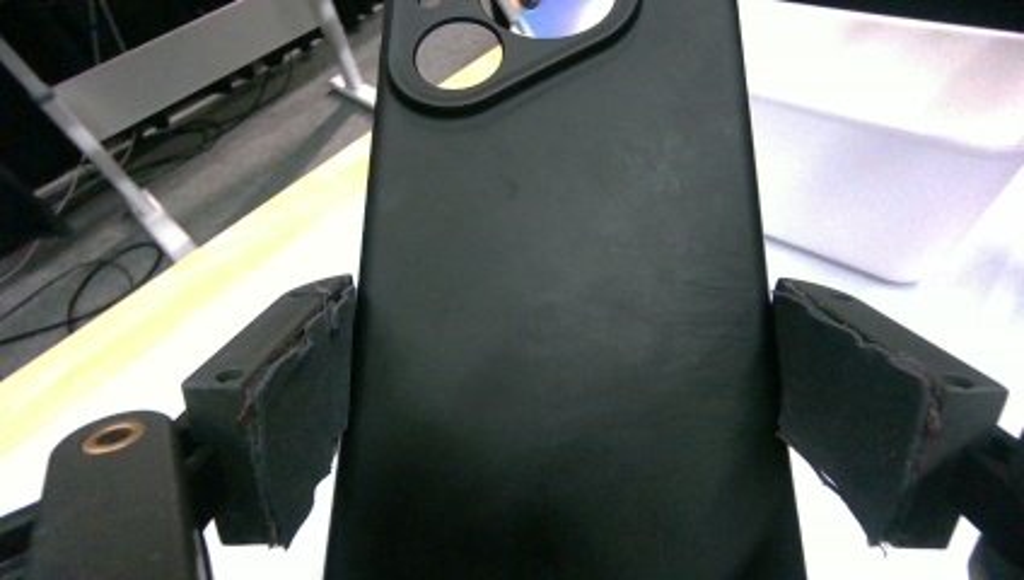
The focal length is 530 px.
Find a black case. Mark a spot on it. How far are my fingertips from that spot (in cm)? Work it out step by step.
Where the fingertips would meet: pixel (556, 325), depth ≈ 11.4 cm
Black case: pixel (563, 453), depth ≈ 8.5 cm
Forward = object depth - fingertip depth = 8.5 - 11.4 = -2.9 cm
Right of the fingertips ≈ -0.1 cm
Down from the fingertips ≈ 1.9 cm
Straight-line distance = √(forward² + right² + down²) = √((-2.9)² + (-0.1)² + 1.9²) = 3.5 cm
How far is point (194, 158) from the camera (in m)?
1.70
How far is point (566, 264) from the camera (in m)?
0.09
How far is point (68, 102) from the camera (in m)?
1.26
